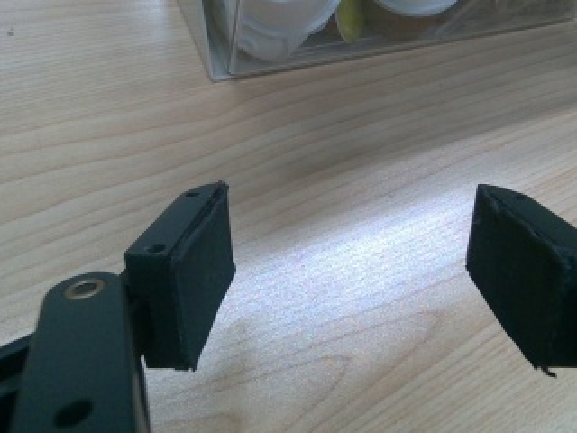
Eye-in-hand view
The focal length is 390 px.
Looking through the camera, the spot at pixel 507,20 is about 0.227 meters away.
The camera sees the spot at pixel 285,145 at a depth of 0.181 meters.
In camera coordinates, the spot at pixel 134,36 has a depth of 0.212 meters.
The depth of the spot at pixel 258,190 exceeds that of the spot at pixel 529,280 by 0.090 meters.
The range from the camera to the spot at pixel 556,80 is 0.220 meters.
